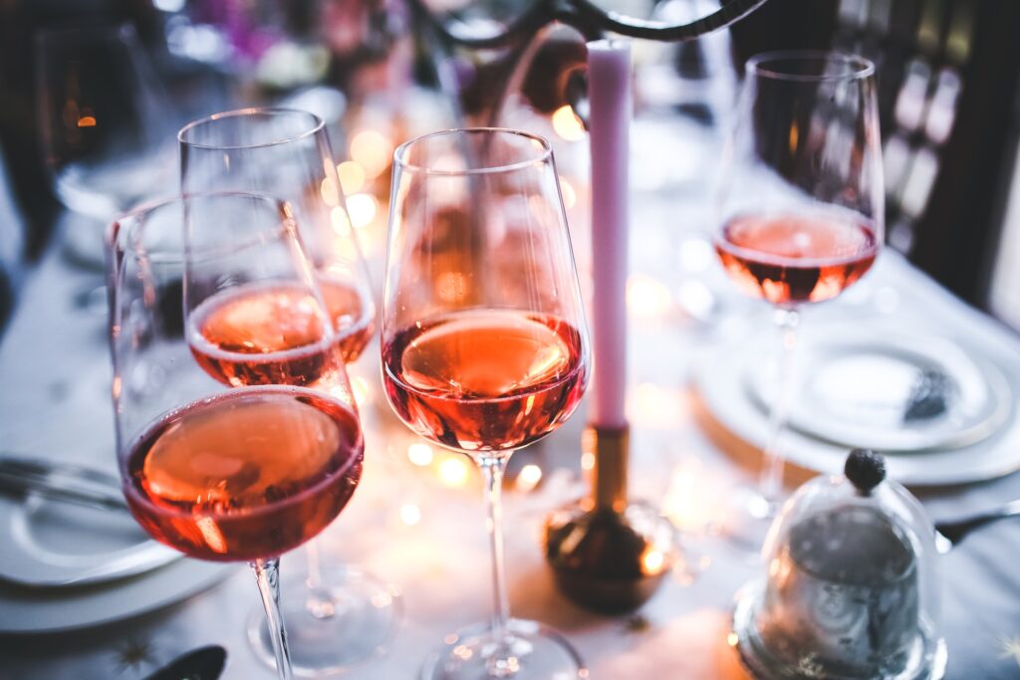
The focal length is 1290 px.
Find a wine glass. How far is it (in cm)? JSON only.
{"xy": [345, 288], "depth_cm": 61.1}
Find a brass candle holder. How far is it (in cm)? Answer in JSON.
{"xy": [608, 534], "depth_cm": 57.3}
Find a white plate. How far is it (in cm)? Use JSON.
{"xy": [889, 389], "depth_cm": 66.2}
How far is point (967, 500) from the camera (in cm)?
59.5
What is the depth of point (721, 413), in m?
0.67
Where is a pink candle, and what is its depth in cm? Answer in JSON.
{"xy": [609, 223], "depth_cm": 54.0}
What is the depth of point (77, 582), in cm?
56.3
